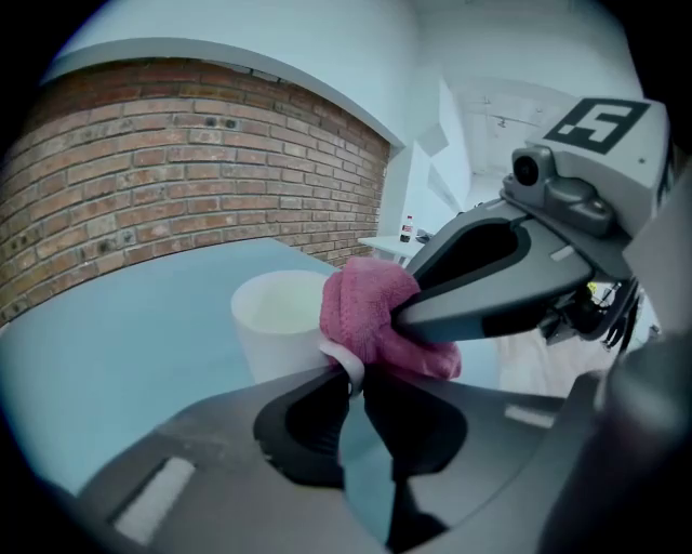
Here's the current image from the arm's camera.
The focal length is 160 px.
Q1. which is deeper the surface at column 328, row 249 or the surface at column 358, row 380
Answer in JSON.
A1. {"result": "surface at column 328, row 249"}

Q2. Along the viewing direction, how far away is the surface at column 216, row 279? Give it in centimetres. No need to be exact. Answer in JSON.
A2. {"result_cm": 28}

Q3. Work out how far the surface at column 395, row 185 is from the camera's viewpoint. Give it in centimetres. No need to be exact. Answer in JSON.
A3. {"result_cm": 106}

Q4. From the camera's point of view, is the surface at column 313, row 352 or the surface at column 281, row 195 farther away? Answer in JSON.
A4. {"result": "surface at column 281, row 195"}

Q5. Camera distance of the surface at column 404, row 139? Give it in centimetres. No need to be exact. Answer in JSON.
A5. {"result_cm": 86}

